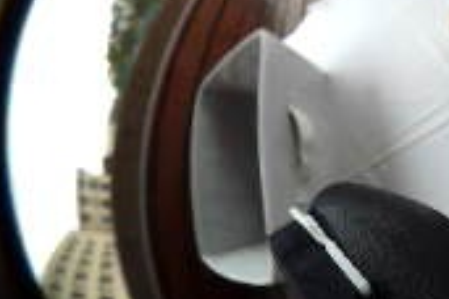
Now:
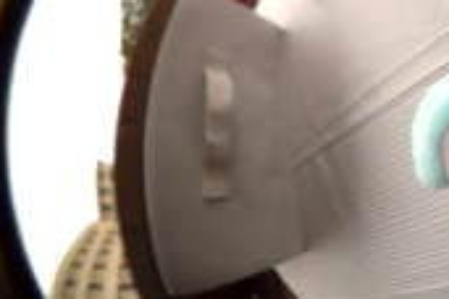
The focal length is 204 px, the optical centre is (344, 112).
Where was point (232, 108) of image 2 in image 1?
[310, 136]
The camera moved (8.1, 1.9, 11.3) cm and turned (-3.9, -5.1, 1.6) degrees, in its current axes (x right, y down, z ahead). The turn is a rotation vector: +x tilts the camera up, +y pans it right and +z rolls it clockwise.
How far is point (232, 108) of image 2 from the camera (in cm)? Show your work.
In image 1: (310, 136)
Lens distortion: too large to triangulate
Depth by eye ≈ 17.2 cm
